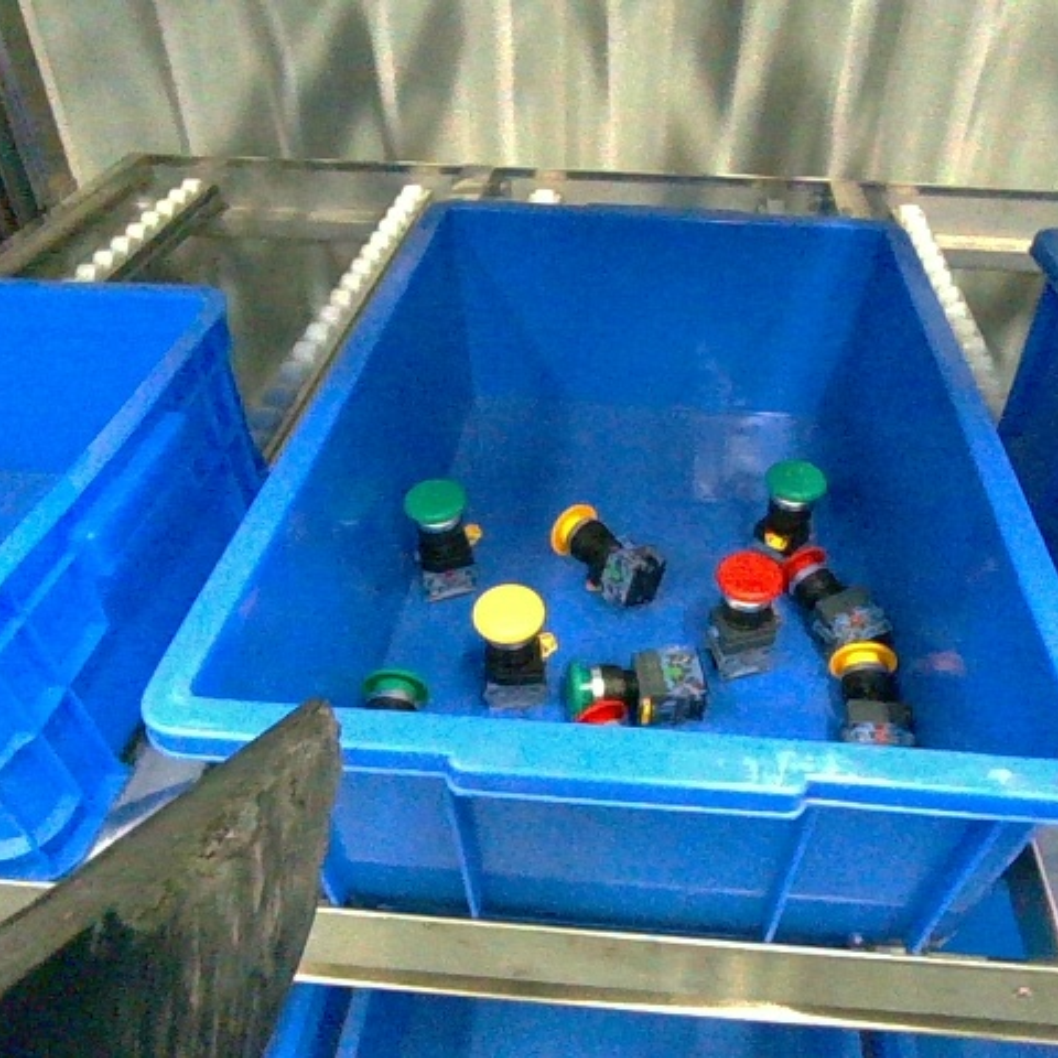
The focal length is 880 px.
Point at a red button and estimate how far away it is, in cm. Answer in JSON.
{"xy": [750, 580], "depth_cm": 51.6}
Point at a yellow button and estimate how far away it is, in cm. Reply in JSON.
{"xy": [508, 613], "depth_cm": 48.8}
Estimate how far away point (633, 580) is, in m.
0.556
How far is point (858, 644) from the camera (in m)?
0.514
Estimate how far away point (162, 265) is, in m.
0.988
